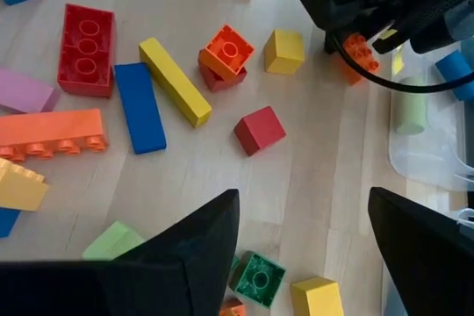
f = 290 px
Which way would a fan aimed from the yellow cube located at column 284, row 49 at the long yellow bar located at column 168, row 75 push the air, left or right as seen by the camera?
Left.
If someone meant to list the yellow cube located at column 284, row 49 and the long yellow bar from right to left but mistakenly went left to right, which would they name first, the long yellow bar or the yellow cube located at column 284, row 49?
The long yellow bar.
